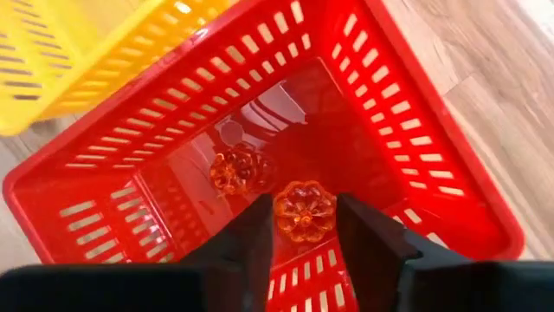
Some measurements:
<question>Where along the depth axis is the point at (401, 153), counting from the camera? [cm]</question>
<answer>12.2 centimeters.</answer>
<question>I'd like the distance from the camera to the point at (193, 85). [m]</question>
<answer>0.111 meters.</answer>
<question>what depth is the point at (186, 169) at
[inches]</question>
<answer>6.1 inches.</answer>
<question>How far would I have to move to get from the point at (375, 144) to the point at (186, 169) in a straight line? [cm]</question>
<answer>10.1 centimeters.</answer>
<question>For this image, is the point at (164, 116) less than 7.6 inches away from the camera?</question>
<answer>Yes.</answer>
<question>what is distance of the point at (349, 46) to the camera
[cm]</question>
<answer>11.3 centimeters.</answer>
